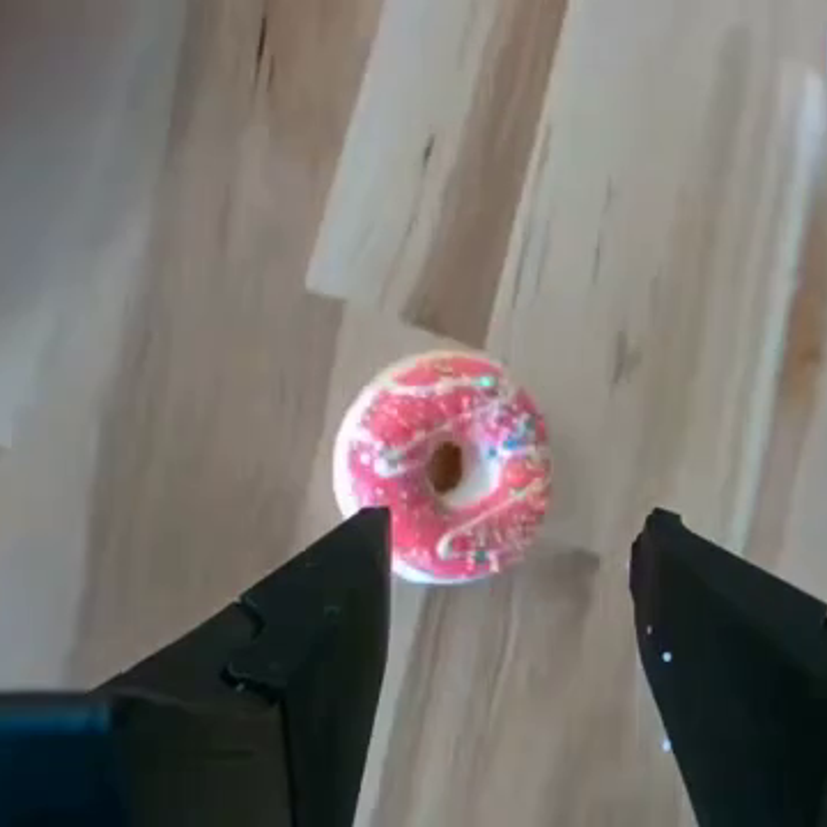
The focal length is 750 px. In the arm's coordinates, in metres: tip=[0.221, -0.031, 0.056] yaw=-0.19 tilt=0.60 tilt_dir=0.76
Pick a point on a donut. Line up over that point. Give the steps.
Donut: at (442, 467)
Where the gripper would land: (434, 542)
Gap right in the image ≈ 0.002 m
Gap up in the image ≈ 0.015 m
Image right, in the arm's axes = (cos(yaw), sin(yaw)) = (cos(-0.19), sin(-0.19)) = (0.982, -0.189)
Image up, in the arm's axes = (-sin(yaw), cos(yaw)) = (0.189, 0.982)
Move = gap right × image right + gap up × image up = 0.002 × (0.982, -0.189) + 0.015 × (0.189, 0.982) = (0.005, 0.014) m
Target = tip + move = (0.221, -0.031) + (0.005, 0.014) = (0.226, -0.017) m
Length of the move = √(0.005² + 0.014²) = 0.015 m
Lined up to begin with (within 0.02 m)? 0.015 < 0.02, so yes
